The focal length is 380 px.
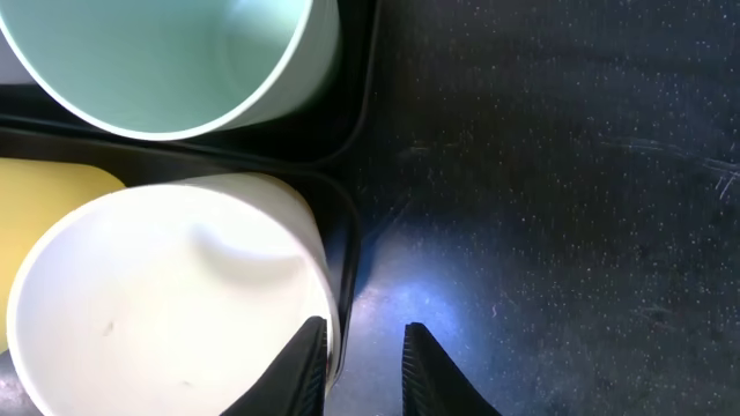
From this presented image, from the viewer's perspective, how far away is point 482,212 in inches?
6.15

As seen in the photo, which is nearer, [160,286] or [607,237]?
[160,286]

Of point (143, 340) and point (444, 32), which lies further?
point (444, 32)

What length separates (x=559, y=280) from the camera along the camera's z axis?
0.159 meters

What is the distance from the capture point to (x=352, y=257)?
0.164 metres

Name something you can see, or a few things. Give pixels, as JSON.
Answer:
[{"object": "pale green cup", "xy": [162, 58]}]

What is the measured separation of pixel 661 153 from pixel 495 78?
0.234 ft

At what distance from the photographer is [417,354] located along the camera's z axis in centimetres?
7.7

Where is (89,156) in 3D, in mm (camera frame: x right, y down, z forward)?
(-124, -25, 167)

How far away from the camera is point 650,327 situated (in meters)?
0.159

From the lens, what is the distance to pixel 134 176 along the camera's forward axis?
16.8 cm

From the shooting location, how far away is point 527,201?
15.4 cm

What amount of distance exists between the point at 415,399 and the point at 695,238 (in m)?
0.151

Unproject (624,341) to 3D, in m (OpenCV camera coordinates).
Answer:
(0.110, 0.056, 0.161)

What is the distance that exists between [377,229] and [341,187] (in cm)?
2.3

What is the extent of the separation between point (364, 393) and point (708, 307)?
15.1cm

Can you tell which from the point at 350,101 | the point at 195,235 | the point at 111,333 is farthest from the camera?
the point at 350,101

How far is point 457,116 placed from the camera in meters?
0.150
